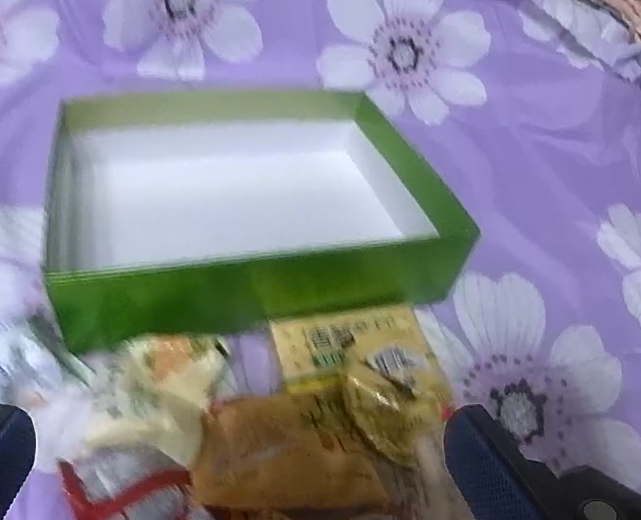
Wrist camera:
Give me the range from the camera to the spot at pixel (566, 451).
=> Maybe 11.2 in.
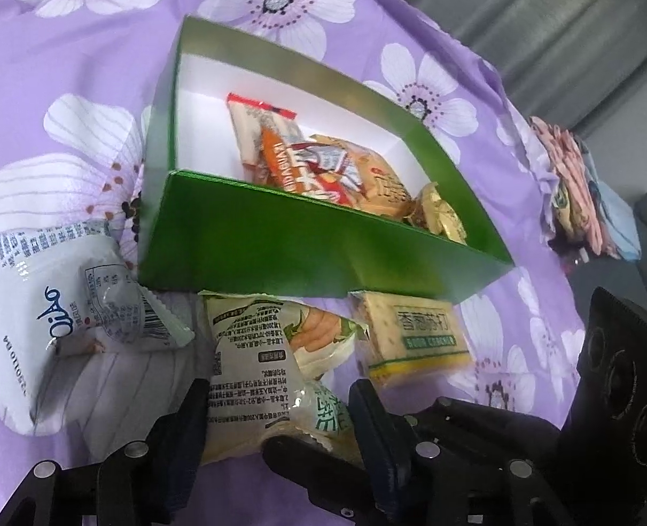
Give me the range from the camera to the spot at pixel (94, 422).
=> Maybe 3.4 in.
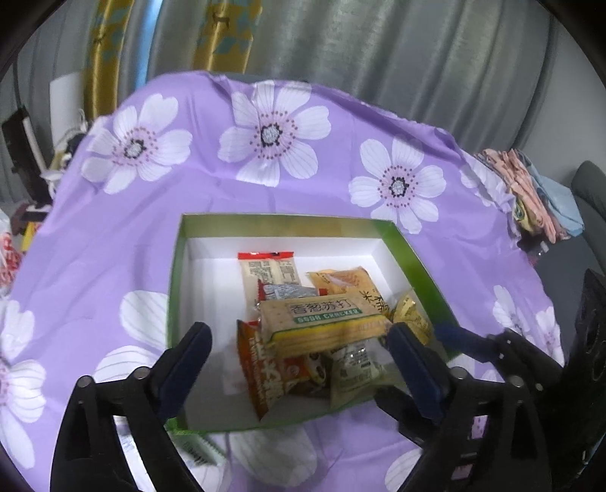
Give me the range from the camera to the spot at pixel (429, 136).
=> Maybe 15.9 in.
